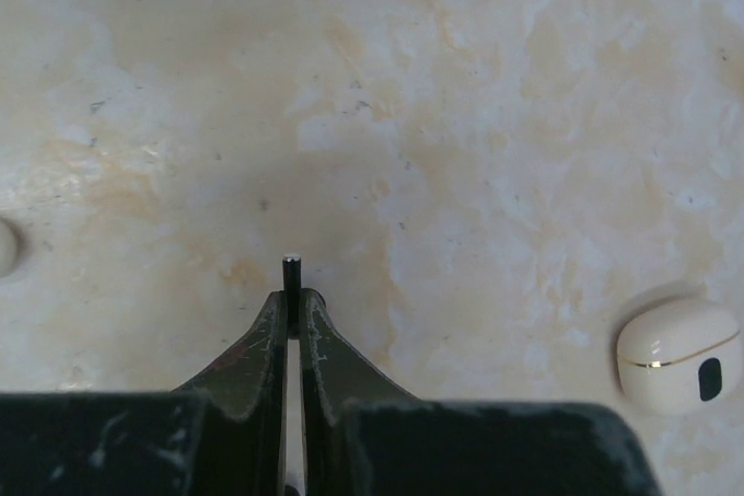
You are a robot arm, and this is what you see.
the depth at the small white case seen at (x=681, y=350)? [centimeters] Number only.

18.8

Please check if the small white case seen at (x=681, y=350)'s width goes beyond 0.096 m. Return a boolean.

false

